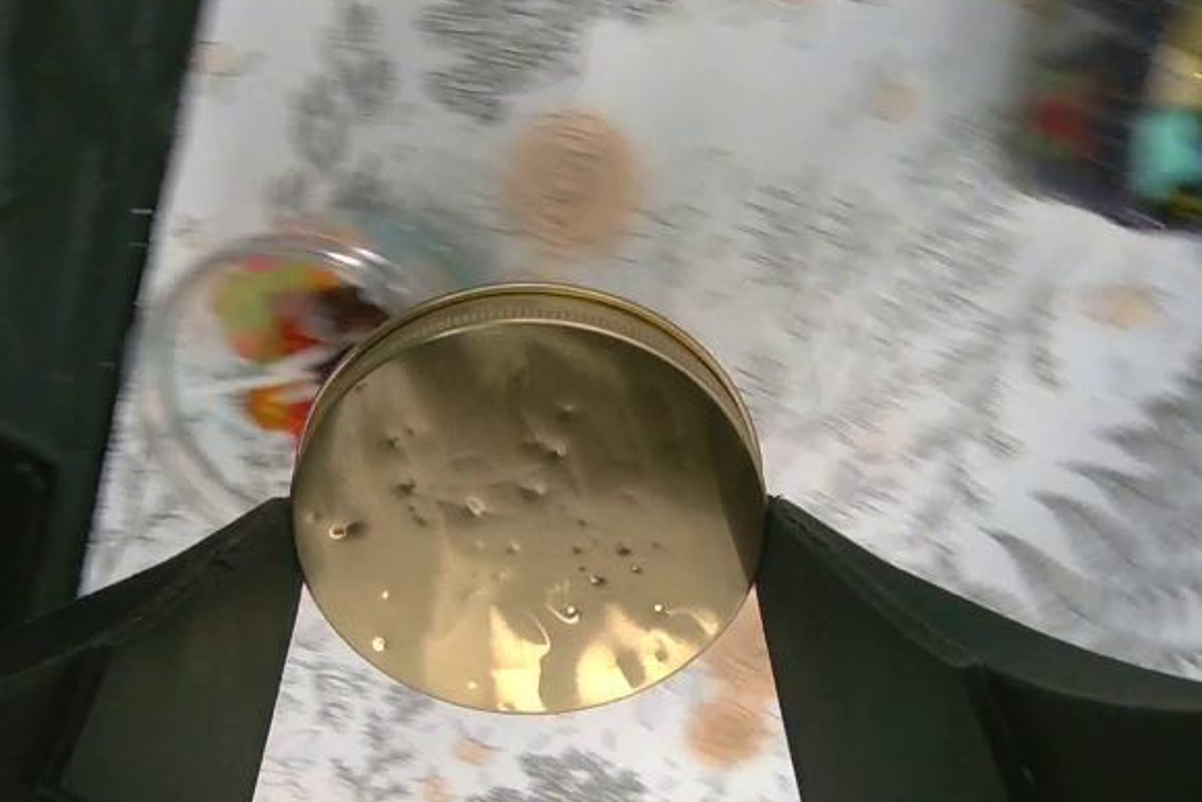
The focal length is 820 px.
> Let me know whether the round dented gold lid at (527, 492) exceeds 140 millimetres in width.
no
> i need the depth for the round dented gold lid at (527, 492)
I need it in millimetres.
roughly 132 millimetres
